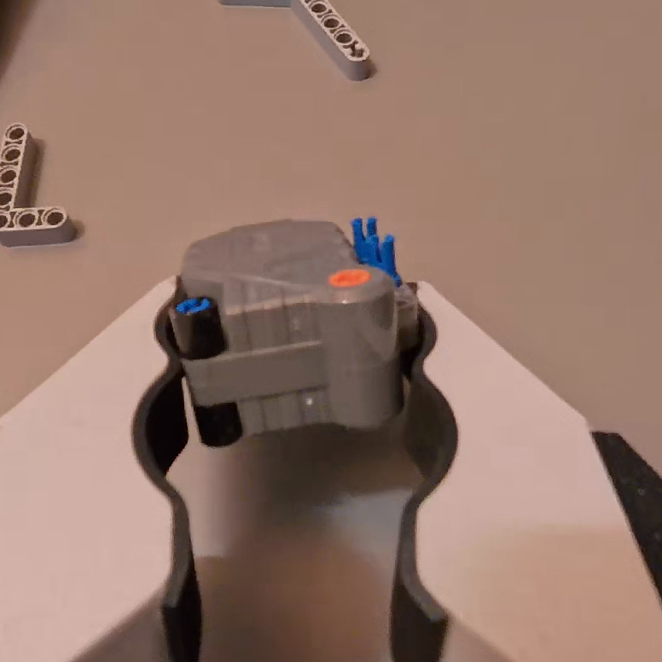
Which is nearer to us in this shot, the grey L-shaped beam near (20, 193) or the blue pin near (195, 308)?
the blue pin
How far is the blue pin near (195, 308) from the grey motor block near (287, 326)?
1.5 cm
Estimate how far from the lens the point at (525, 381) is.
10.5 cm
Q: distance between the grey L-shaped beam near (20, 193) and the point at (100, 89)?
4.7 cm
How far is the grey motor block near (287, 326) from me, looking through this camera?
10.6 cm
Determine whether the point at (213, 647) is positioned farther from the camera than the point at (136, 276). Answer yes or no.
no
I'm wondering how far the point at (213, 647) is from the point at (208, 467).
4.0 cm
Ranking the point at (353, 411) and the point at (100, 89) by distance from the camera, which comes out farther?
the point at (100, 89)
